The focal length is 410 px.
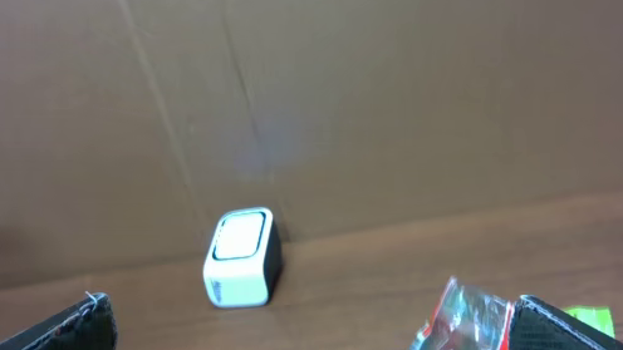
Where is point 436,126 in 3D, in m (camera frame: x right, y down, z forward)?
(0.183, -0.072, 0.595)

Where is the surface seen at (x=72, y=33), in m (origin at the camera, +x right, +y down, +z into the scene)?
(-0.362, -0.215, 0.607)

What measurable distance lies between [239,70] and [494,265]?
1.437ft

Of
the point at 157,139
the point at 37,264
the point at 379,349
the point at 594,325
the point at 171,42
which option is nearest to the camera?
the point at 594,325

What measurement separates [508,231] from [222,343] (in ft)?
1.331

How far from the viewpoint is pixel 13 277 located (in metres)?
0.803

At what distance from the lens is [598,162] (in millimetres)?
586

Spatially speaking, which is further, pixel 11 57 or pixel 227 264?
pixel 11 57

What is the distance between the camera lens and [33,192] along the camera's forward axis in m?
0.724

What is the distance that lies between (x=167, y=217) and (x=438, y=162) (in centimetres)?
46.2

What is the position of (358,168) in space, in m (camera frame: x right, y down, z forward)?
(0.073, -0.010, 0.634)

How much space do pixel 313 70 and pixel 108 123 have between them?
34.6 centimetres

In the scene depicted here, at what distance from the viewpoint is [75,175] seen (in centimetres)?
70.1

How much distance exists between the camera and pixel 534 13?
1.720 ft

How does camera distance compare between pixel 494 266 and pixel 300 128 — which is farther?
pixel 300 128

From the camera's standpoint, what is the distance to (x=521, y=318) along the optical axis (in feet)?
0.297

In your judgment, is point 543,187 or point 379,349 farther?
point 543,187

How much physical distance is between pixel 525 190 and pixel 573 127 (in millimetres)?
110

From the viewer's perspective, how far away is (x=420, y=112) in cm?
59.1

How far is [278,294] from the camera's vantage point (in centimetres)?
56.7

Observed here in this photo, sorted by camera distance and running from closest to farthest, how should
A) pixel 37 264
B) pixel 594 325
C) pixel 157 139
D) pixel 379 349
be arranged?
pixel 594 325 → pixel 379 349 → pixel 157 139 → pixel 37 264

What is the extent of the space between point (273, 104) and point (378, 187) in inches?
8.19

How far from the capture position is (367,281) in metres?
0.542
